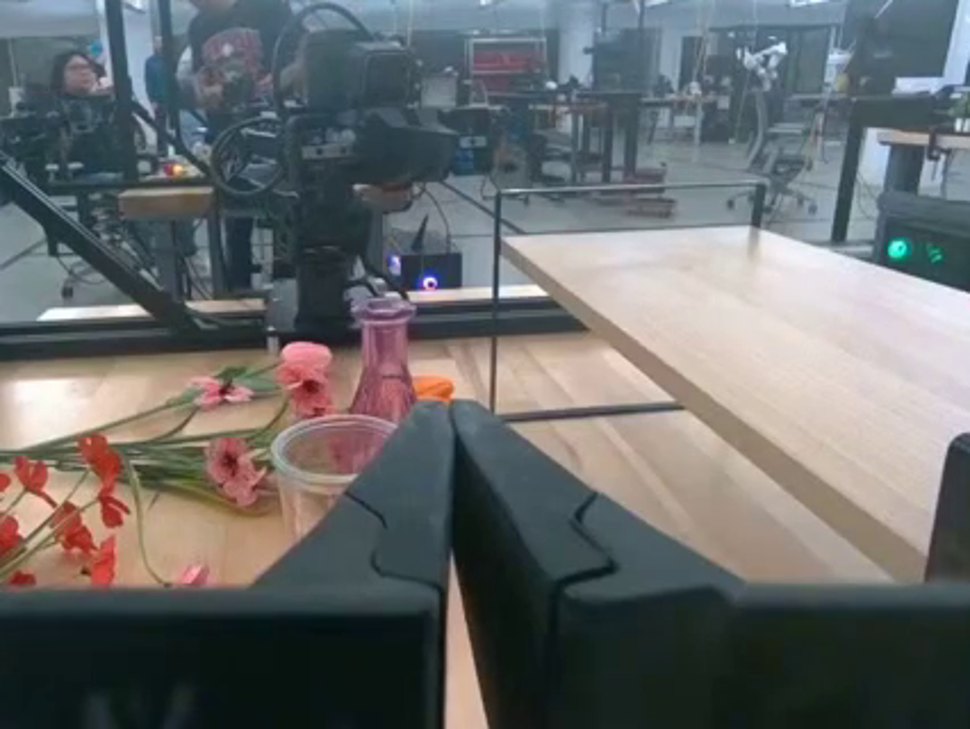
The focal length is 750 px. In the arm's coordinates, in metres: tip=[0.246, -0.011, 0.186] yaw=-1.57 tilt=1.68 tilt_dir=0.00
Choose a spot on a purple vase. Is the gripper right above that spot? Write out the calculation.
Purple vase: at (385, 397)
Where the gripper would land: below the picture
Error right in the picture ≈ -0.017 m
Error up in the picture ≈ 0.263 m
Picture right, in the arm's axes = (cos(yaw), sin(yaw)) = (cos(-1.57), sin(-1.57)) = (0.001, -1.000)
Picture up, in the arm's axes = (-sin(yaw), cos(yaw)) = (1.000, 0.001)
Move = error right × picture right + error up × picture up = -0.017 × (0.001, -1.000) + 0.263 × (1.000, 0.001) = (0.263, 0.017) m
Goal = tip + move = (0.246, -0.011) + (0.263, 0.017) = (0.509, 0.006) m
Length of the move = √(0.263² + 0.017²) = 0.264 m
Lined up (within 0.02 m)? 0.264 ≥ 0.02, so no
